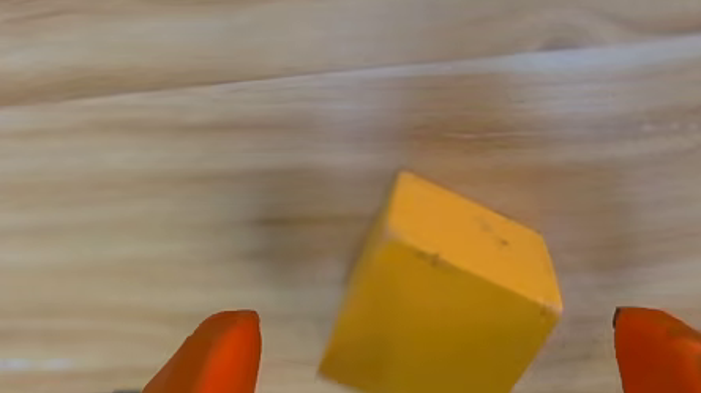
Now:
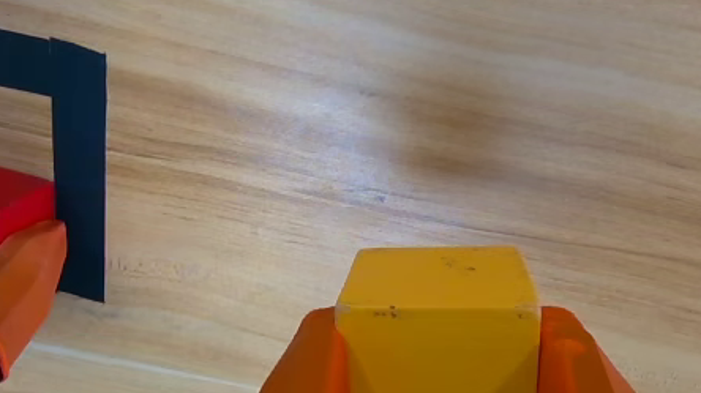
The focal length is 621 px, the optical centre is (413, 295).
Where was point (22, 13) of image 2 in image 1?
[79, 377]
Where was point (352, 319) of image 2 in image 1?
moved
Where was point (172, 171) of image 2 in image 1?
out of view
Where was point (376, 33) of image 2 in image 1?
hidden
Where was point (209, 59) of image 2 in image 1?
[286, 367]
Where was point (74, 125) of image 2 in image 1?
out of view
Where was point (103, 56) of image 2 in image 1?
out of view
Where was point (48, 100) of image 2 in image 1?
out of view
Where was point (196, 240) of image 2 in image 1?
out of view
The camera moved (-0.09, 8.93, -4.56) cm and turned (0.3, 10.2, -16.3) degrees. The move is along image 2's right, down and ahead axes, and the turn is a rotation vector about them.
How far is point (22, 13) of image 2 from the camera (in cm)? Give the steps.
Match in image 1: (79, 377)
Lens distortion: small
With the camera's turn undone = (79, 377) rotated by (-0.3, -10.2, 16.3) degrees = (-91, 264)
Parallax in y = 264 - 13 = 251 px
Pixels from centre = 264 - 295 = -31 px
Depth = (focal length * move down - pixels from centre * move ahead) / parallax = (621 * 8.93 - (-31) * (-4.56)) / 251 = (5545.53 - 141.36) / 251 = 5404.17 / 251 = 21.5 cm
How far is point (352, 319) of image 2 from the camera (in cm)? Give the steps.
Match in image 1: it moved, so can't triangulate
Depth ~ 12.5 cm
